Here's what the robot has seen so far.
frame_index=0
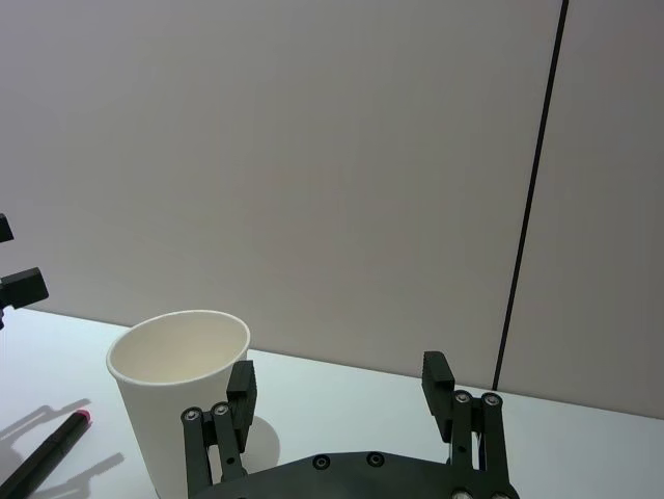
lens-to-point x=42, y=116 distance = 42 cm
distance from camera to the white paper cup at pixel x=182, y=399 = 23 cm
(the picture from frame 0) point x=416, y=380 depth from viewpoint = 41 cm
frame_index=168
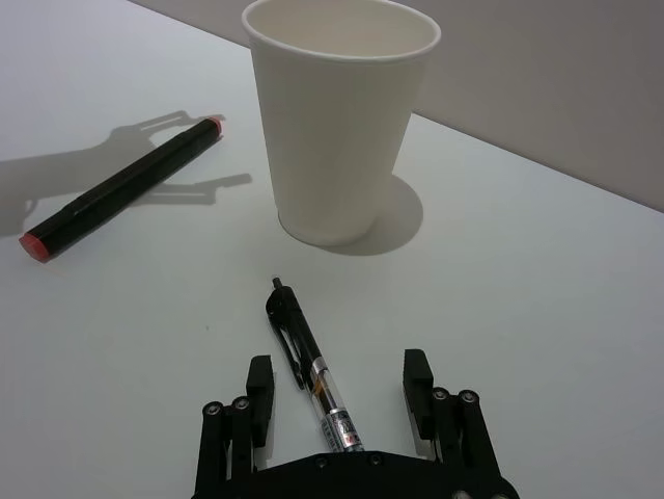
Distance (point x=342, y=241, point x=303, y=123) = 9 cm
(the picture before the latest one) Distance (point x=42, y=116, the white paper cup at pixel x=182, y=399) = 36 cm
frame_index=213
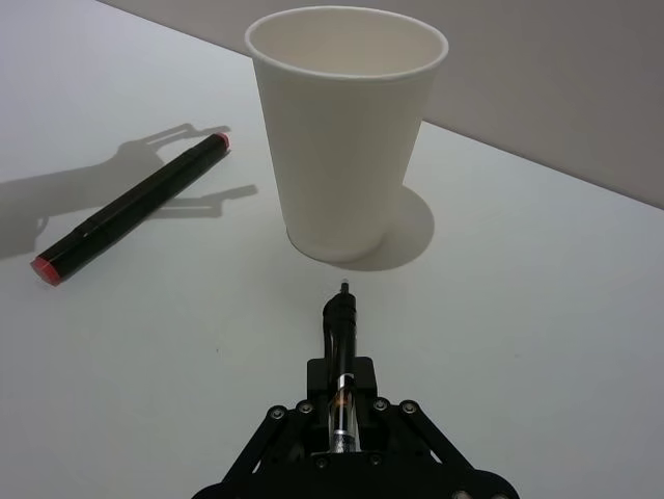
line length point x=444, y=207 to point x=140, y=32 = 43 cm
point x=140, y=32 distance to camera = 49 cm
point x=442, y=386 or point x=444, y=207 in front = point x=442, y=386
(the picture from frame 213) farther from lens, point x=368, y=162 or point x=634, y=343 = point x=634, y=343
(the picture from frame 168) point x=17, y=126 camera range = 31 cm
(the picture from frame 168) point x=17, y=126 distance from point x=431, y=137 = 33 cm
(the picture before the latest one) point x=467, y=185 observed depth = 30 cm
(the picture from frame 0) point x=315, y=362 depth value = 44 cm
